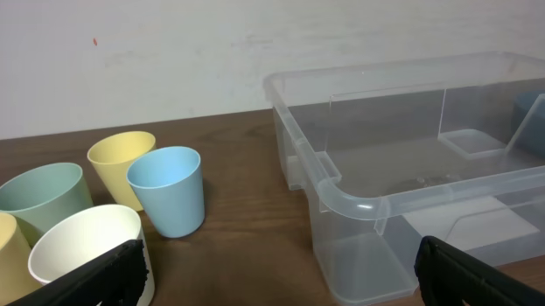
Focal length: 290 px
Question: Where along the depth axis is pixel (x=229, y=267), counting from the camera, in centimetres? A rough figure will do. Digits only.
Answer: 29

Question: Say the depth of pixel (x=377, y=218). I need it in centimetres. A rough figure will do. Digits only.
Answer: 16

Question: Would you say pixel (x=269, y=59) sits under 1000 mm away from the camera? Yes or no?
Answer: Yes

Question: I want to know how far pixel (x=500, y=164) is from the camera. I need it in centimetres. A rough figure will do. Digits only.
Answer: 40

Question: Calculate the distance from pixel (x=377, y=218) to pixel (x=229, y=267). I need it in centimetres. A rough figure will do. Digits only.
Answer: 18

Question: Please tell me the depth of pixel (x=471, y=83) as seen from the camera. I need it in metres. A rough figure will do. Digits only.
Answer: 0.44

